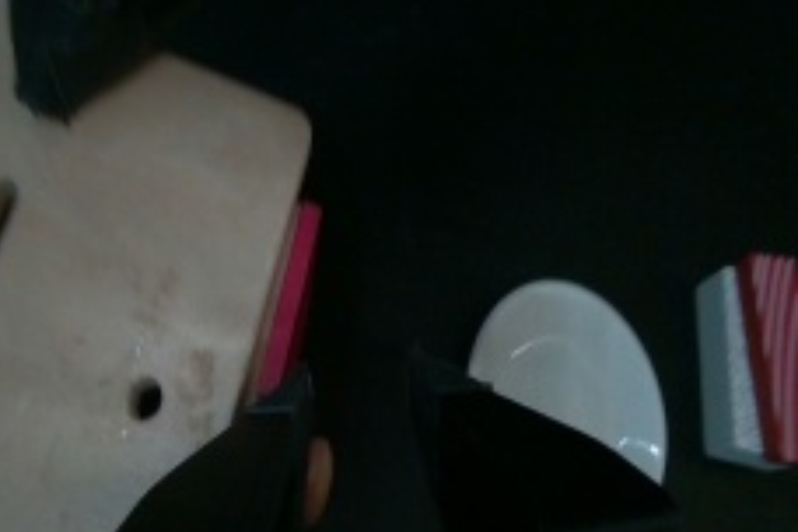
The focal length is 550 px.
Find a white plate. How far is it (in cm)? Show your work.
Pixel: (561, 351)
Edge pixels: (491, 312), (661, 408)
Apparent size = √((661 − 491)² + (408 − 312)²) = 195 px
Physical size ≈ 8.8 cm
Depth = focal length × physical size / apparent size = 550 × 8.8 / 195 = 24.8 cm
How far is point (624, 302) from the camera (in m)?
0.286
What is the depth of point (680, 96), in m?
0.321
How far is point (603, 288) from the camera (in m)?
0.286
